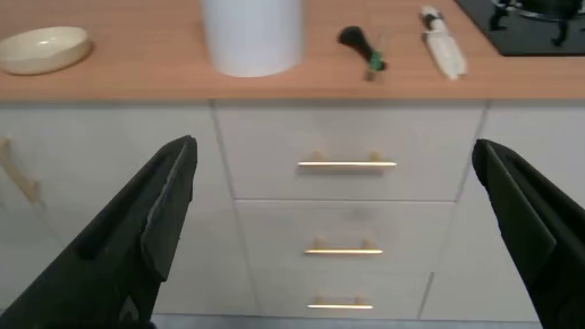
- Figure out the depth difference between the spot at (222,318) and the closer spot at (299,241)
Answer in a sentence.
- I'd say 26.9 centimeters.
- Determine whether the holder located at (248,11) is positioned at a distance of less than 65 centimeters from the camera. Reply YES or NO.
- YES
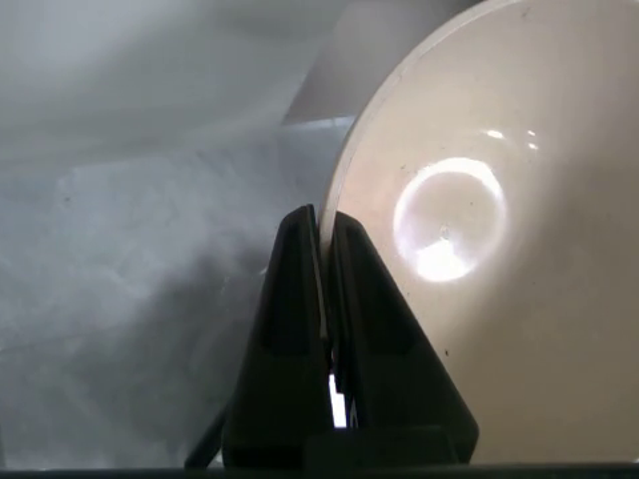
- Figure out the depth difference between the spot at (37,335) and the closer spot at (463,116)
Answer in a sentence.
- I'd say 42.7 centimeters.
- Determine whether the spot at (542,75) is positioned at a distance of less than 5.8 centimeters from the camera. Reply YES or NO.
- NO
